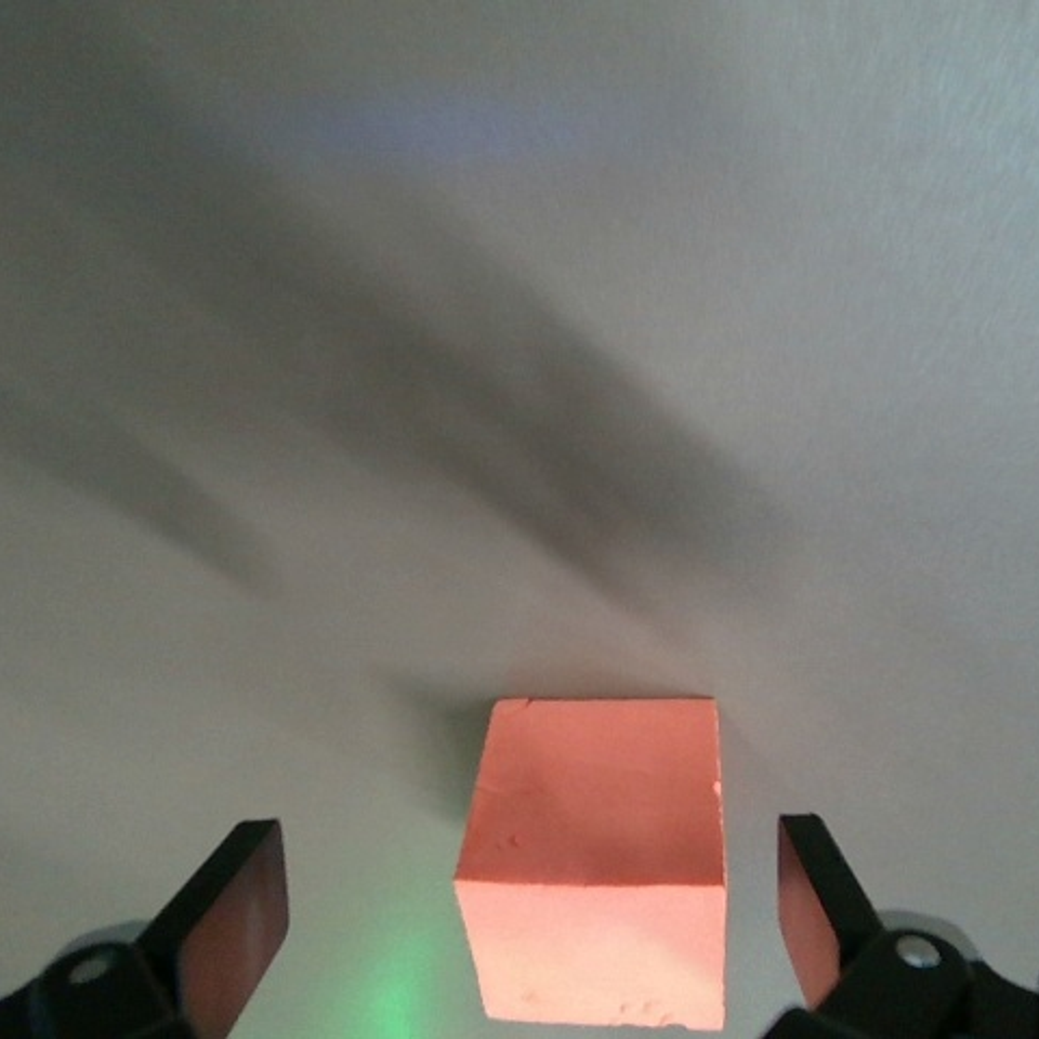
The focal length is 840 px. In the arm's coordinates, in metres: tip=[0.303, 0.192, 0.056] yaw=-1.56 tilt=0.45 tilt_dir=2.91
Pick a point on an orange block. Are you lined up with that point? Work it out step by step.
Orange block: at (592, 892)
Where the gripper would land: (571, 630)
Error right in the image: about 0.011 m
Error up in the image: about -0.025 m
Image right, in the arm's axes = (cos(yaw), sin(yaw)) = (cos(-1.56), sin(-1.56)) = (0.011, -1.000)
Image up, in the arm's axes = (-sin(yaw), cos(yaw)) = (1.000, 0.011)
Move = error right * image right + error up * image up = 0.011 * (0.011, -1.000) + (-0.025) * (1.000, 0.011) = (-0.025, -0.011) m
New position = tip + move = (0.303, 0.192) + (-0.025, -0.011) = (0.278, 0.181) m
Distance to move = sqrt((-0.025)^2 + (-0.011)^2) = 0.027 m
Lined up (within 0.02 m)? 0.027 >= 0.02, so no
